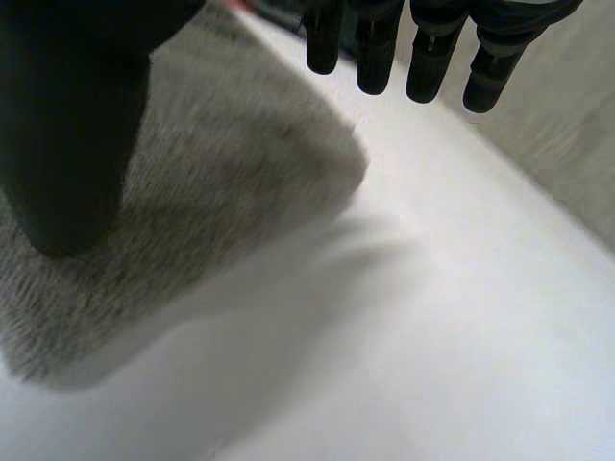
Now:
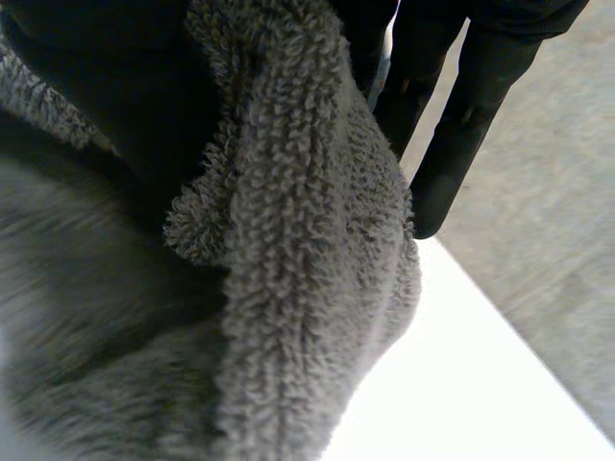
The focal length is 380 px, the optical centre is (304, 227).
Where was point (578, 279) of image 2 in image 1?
[594, 121]
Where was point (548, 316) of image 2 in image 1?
[567, 163]
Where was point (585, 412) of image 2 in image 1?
[605, 245]
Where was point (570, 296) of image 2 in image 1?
[589, 138]
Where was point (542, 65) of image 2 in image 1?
out of view
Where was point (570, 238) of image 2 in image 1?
[589, 76]
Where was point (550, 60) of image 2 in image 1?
out of view
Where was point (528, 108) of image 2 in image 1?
out of view
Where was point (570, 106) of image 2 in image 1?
out of view
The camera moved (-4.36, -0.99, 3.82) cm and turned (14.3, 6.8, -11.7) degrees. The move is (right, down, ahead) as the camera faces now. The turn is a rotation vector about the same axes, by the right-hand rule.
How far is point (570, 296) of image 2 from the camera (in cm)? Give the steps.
In image 1: (589, 138)
Lens distortion: small
With the camera's turn undone = (589, 138) rotated by (-14.3, -6.8, 11.7) degrees = (524, 287)
Disparity in x = 524 − 570 = -46 px
Pixels from centre = 524 − 304 = 220 px
Depth = (focal length × move right − pixels from centre × move ahead) / disparity = (380 × (-4.36) − 220 × 3.82) / (-46) = (-1656.8 − 840.4) / (-46) = -2497.2 / (-46) = 54.3 cm
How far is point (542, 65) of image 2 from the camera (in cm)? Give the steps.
In image 1: out of view, so can't triangulate
Depth ≈ 65.2 cm
